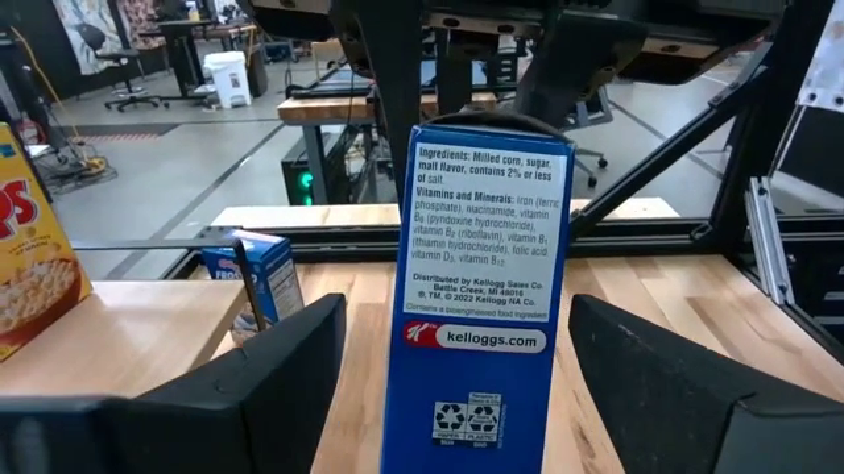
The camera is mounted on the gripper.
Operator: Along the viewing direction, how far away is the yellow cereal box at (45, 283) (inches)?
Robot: Close to 10.5 inches.
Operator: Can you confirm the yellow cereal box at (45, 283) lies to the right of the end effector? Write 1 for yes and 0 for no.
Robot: 0
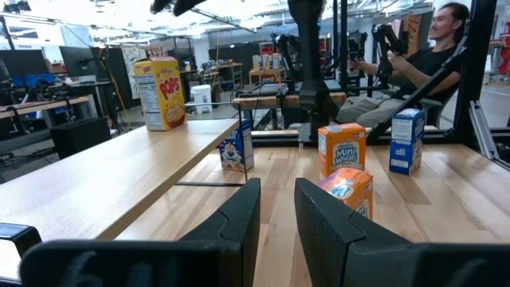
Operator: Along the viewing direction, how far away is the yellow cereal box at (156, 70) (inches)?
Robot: Close to 17.1 inches.
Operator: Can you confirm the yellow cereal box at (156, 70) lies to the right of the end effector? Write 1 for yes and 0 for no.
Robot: 0
